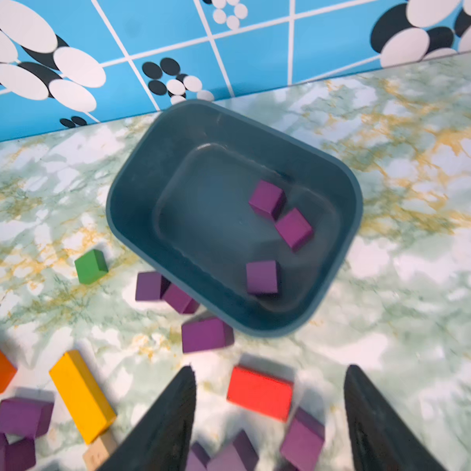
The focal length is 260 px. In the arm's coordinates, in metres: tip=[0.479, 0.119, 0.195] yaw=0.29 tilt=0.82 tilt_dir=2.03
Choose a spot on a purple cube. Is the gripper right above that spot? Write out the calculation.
Purple cube: pixel (267, 200)
Spot straight below the gripper: (296, 348)
Offset right in the image ≈ -0.024 m
Offset up in the image ≈ 0.137 m
Image right, in the arm's axes = (cos(yaw), sin(yaw)) = (cos(0.29), sin(0.29)) = (0.958, 0.286)
Image up, in the arm's axes = (-sin(yaw), cos(yaw)) = (-0.286, 0.958)
Move = offset right × image right + offset up × image up = -0.024 × (0.958, 0.286) + 0.137 × (-0.286, 0.958) = (-0.062, 0.124) m
Target = tip + move = (0.479, 0.119) + (-0.062, 0.124) = (0.417, 0.243) m
Distance to move = √((-0.062)² + 0.124²) = 0.139 m
Lined up (within 0.02 m)? 0.139 ≥ 0.02, so no
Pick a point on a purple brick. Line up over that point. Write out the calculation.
Purple brick: pixel (24, 414)
Spot straight below the gripper: (296, 348)
Offset right in the image ≈ -0.291 m
Offset up in the image ≈ -0.066 m
Image right, in the arm's axes = (cos(yaw), sin(yaw)) = (cos(0.29), sin(0.29)) = (0.958, 0.286)
Image up, in the arm's axes = (-sin(yaw), cos(yaw)) = (-0.286, 0.958)
Move = offset right × image right + offset up × image up = -0.291 × (0.958, 0.286) + (-0.066) × (-0.286, 0.958) = (-0.260, -0.146) m
Target = tip + move = (0.479, 0.119) + (-0.260, -0.146) = (0.219, -0.027) m
Distance to move = √((-0.260)² + (-0.146)²) = 0.298 m
Lined up to begin with (within 0.02 m)? 0.298 ≥ 0.02, so no
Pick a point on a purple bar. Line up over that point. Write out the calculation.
Purple bar: pixel (207, 334)
Spot straight below the gripper: (296, 348)
Offset right in the image ≈ -0.087 m
Offset up in the image ≈ 0.011 m
Image right, in the arm's axes = (cos(yaw), sin(yaw)) = (cos(0.29), sin(0.29)) = (0.958, 0.286)
Image up, in the arm's axes = (-sin(yaw), cos(yaw)) = (-0.286, 0.958)
Move = offset right × image right + offset up × image up = -0.087 × (0.958, 0.286) + 0.011 × (-0.286, 0.958) = (-0.086, -0.014) m
Target = tip + move = (0.479, 0.119) + (-0.086, -0.014) = (0.393, 0.105) m
Distance to move = √((-0.086)² + (-0.014)²) = 0.087 m
Lined up to begin with (within 0.02 m)? 0.087 ≥ 0.02, so no
